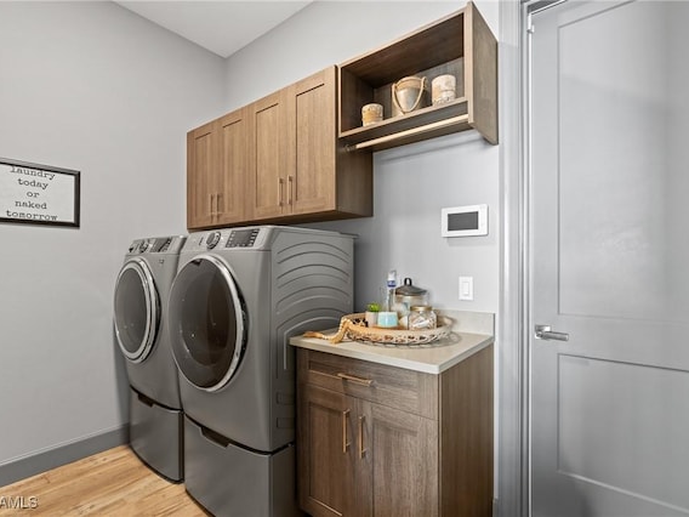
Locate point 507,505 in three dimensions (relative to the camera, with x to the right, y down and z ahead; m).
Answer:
(0.71, 1.08, 1.63)

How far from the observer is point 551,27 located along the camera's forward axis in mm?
1656

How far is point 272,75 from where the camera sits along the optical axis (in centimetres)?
270

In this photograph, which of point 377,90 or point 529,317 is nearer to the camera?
point 529,317

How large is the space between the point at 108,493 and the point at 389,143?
2324 millimetres

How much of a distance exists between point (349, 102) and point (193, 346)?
4.77 feet

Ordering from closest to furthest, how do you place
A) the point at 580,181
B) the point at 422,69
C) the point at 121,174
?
the point at 580,181 → the point at 422,69 → the point at 121,174

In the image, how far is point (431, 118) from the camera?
1.73 m

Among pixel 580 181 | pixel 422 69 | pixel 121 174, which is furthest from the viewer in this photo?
pixel 121 174

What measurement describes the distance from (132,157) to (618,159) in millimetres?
2732

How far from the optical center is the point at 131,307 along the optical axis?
221 centimetres

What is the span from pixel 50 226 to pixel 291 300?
1577mm

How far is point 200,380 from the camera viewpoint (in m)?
1.76

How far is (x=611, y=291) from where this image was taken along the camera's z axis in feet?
4.95

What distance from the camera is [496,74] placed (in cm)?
172

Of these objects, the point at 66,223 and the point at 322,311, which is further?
the point at 66,223

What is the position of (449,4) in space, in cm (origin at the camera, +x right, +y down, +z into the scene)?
(51, -124, 183)

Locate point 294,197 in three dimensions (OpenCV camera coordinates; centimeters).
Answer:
(-28, -34, 205)

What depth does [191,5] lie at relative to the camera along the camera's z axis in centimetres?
244

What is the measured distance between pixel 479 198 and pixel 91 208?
228 centimetres

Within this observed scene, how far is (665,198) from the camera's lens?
1.40 meters

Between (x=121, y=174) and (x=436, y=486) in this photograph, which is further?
(x=121, y=174)

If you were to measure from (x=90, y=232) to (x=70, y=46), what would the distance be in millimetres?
1114
